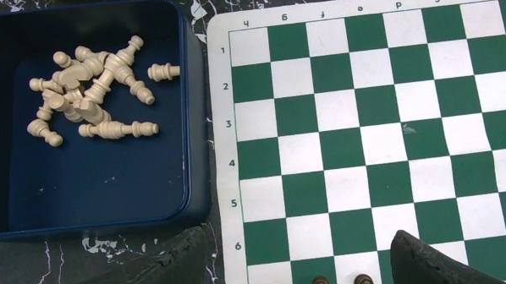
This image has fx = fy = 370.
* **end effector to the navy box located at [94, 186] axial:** 5.2 in.
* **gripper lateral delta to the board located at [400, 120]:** Right by 3.5 in.
